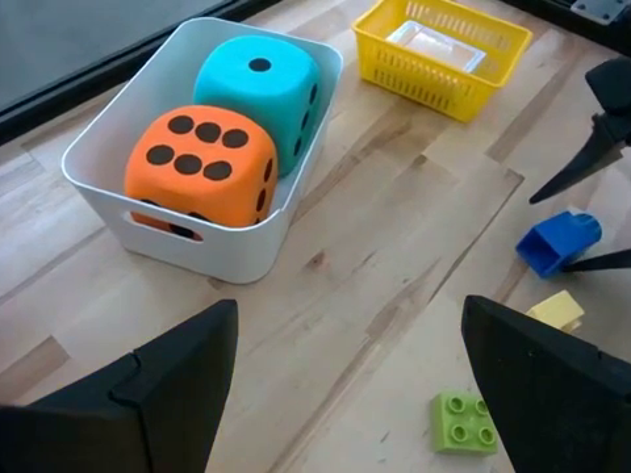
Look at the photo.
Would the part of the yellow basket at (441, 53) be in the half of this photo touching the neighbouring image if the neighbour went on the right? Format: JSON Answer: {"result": "yes"}
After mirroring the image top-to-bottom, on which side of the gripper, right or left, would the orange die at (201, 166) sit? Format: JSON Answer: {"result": "left"}
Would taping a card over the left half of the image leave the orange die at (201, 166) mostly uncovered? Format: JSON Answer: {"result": "no"}
